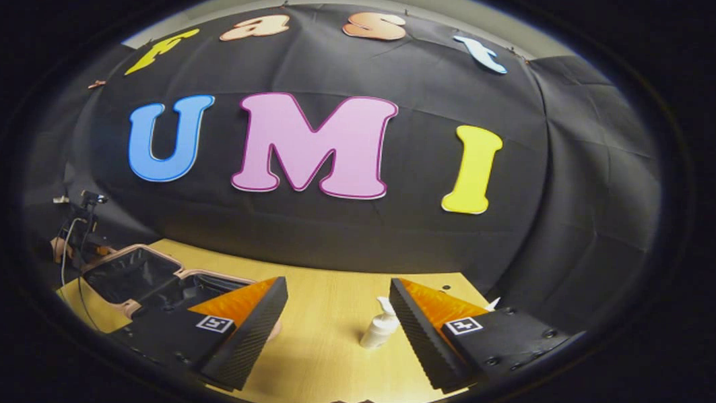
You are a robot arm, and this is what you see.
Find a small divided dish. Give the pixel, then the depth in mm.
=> There isn't a small divided dish in this view.
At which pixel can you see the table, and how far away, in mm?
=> 324,354, 264 mm
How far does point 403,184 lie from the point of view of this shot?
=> About 480 mm
